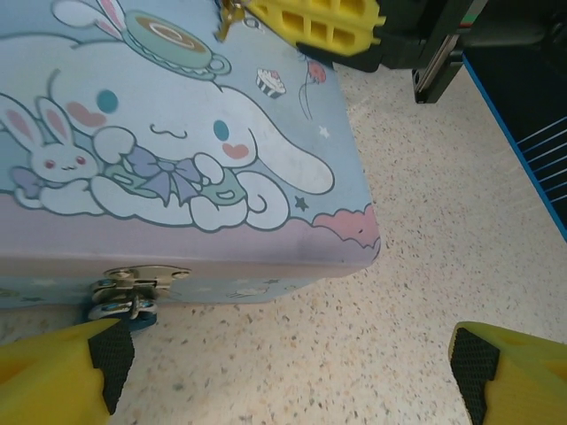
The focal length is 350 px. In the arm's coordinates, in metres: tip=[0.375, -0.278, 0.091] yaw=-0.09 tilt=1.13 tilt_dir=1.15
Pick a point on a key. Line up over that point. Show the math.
Key: pixel (233, 13)
Spot straight below the gripper: (188, 369)
Error right in the image ≈ -0.030 m (measured parallel to the ground, though from here the point appears right of the landing spot)
Error up in the image ≈ 0.125 m
Image right, in the arm's axes = (cos(yaw), sin(yaw)) = (cos(-0.09), sin(-0.09)) = (0.996, -0.090)
Image up, in the arm's axes = (-sin(yaw), cos(yaw)) = (0.090, 0.996)
Move = error right × image right + error up × image up = -0.030 × (0.996, -0.090) + 0.125 × (0.090, 0.996) = (-0.019, 0.127) m
Goal = tip + move = (0.375, -0.278) + (-0.019, 0.127) = (0.356, -0.151) m
Length of the move = √((-0.019)² + 0.127²) = 0.128 m
Lined up before moving (within 0.02 m)? 0.128 ≥ 0.02, so no
